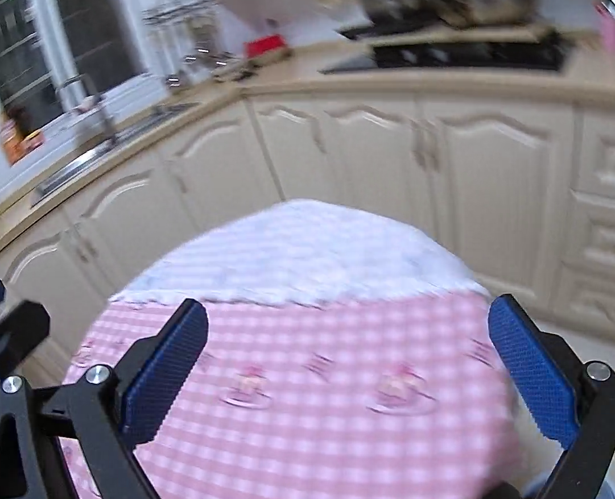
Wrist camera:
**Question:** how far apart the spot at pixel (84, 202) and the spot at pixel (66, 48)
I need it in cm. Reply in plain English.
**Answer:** Roughly 94.5 cm in a straight line.

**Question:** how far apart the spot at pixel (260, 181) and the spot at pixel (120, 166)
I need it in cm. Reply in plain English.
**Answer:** Roughly 63.2 cm in a straight line.

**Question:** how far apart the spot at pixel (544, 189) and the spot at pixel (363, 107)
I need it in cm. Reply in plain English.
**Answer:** Roughly 55.2 cm in a straight line.

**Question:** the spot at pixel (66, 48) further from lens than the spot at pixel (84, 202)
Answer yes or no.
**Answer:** yes

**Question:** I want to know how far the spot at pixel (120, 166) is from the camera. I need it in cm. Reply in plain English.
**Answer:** Close to 110.4 cm.

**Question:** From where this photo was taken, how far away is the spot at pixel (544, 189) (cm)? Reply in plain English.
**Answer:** Depth: 67.8 cm.

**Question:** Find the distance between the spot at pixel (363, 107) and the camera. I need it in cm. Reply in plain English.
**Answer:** Approximately 94.2 cm.

